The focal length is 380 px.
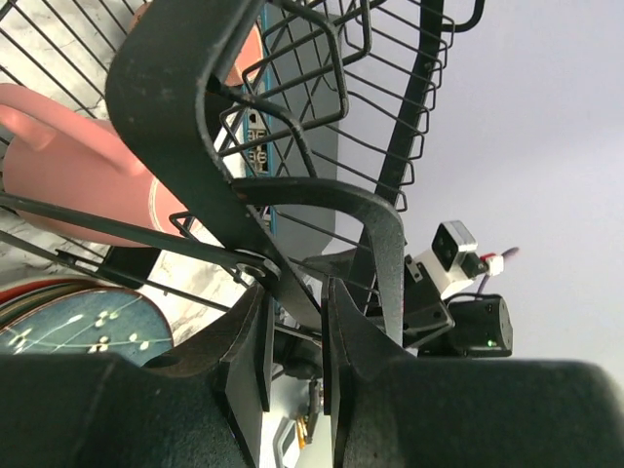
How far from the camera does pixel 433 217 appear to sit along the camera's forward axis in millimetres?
794

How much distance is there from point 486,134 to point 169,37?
0.730 meters

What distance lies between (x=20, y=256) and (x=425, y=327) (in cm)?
33.9

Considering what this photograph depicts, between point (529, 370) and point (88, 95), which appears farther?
point (88, 95)

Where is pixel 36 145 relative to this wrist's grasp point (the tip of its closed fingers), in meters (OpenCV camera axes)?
(-0.154, -0.072, 0.068)

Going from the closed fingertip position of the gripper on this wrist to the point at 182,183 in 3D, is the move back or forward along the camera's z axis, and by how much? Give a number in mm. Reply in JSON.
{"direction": "back", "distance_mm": 69}

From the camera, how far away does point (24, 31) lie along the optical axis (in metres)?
0.252

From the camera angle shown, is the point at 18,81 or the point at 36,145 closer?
the point at 36,145

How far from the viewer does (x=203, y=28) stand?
64mm

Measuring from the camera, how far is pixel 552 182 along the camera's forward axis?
2.250ft

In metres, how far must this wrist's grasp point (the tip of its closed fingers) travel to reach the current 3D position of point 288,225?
0.479

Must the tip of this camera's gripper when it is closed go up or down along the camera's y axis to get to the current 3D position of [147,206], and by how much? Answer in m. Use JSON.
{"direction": "up", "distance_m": 0.037}

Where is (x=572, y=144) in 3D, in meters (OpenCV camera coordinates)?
(0.443, -0.162, 0.650)

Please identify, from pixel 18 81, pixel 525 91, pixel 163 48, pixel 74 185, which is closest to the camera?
pixel 163 48

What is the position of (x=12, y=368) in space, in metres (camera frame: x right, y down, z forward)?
(-0.026, 0.011, 0.033)

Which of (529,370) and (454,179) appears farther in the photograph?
(454,179)

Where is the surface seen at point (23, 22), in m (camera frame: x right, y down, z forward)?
(-0.193, -0.143, 0.250)

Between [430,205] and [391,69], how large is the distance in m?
0.274

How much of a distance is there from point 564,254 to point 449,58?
42.9cm

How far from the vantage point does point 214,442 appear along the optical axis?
67 mm

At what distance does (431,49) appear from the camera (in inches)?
11.62

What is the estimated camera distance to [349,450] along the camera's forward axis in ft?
0.234

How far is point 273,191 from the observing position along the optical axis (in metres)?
0.082

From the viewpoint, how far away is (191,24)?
0.065 meters

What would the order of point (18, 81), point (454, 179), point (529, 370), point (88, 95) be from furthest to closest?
point (454, 179), point (88, 95), point (18, 81), point (529, 370)

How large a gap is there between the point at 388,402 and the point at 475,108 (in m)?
0.742

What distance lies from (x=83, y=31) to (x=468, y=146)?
628 mm
